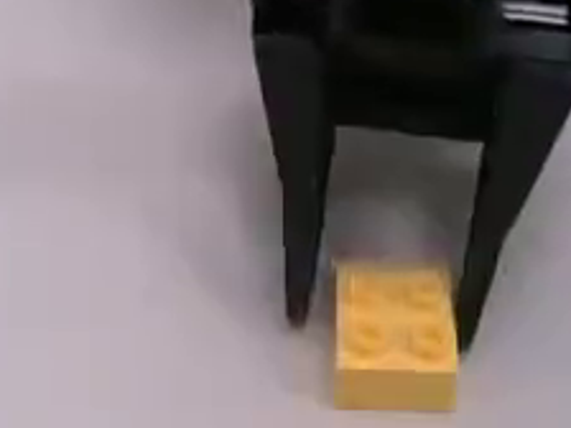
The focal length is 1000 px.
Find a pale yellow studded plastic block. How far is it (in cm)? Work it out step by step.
Pixel: (396, 324)
Edge pixels: (395, 409), (399, 269)
Size in the image = √((399 − 395)² + (409 − 269)²) = 140 px
True size ≈ 4.0 cm
Distance from the camera = focal length × true size ÷ size in the image = 1000 × 4.0 ÷ 140 = 28.6 cm
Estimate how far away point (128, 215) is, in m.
0.325
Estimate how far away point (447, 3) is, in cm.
27.0
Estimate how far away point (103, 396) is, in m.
0.274
